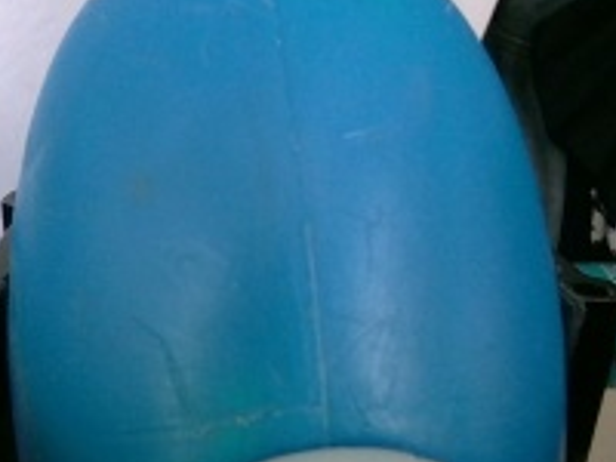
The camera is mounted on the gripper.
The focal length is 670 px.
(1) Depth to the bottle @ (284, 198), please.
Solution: 68 mm
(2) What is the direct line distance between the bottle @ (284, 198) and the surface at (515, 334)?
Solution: 27 mm
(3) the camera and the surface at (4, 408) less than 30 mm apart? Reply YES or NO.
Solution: NO
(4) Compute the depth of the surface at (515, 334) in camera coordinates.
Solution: 72 mm
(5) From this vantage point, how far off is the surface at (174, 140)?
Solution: 70 mm
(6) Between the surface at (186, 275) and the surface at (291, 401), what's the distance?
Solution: 16 mm
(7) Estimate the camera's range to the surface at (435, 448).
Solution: 66 mm
